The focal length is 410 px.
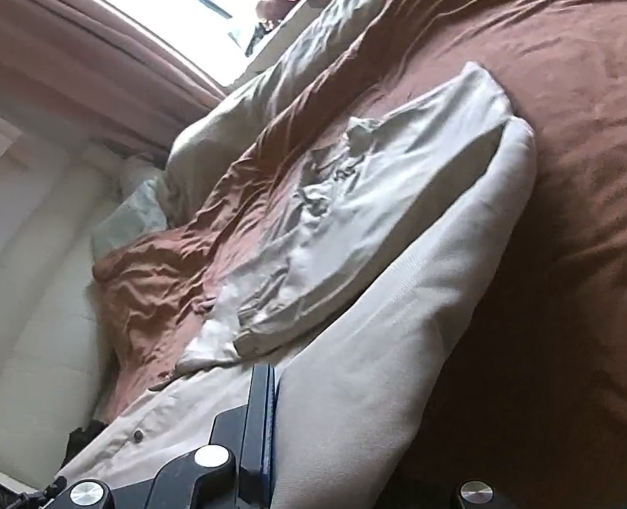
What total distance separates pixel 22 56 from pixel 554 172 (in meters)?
2.25

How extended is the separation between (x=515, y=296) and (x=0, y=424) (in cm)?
139.4

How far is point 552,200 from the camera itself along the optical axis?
253 millimetres

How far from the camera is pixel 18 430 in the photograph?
3.178ft

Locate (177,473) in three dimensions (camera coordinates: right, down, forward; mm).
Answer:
(-27, 44, 73)

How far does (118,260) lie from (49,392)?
52.8cm

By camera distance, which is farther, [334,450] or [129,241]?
[129,241]

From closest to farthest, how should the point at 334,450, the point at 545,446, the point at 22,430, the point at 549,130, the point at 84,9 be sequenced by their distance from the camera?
the point at 334,450
the point at 545,446
the point at 549,130
the point at 22,430
the point at 84,9

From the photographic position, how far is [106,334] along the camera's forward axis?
1312 mm

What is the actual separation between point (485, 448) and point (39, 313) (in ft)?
5.13

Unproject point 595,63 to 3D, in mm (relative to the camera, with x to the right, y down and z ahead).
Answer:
(263, -177, 287)

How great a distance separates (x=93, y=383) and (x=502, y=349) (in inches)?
55.23

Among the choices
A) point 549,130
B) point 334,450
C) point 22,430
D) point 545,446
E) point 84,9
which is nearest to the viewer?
point 334,450

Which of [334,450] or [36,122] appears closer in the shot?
[334,450]

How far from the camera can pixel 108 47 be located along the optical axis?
1.54 meters

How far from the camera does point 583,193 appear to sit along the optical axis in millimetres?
236

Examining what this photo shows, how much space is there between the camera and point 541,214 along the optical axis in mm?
253

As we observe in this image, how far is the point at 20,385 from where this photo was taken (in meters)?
1.07

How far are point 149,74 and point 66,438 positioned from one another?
1.52 meters

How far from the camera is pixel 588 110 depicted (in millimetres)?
267

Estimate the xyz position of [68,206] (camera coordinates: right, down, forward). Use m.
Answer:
(-1.132, -0.239, 1.690)

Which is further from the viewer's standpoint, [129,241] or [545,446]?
[129,241]

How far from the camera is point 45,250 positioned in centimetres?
148.1
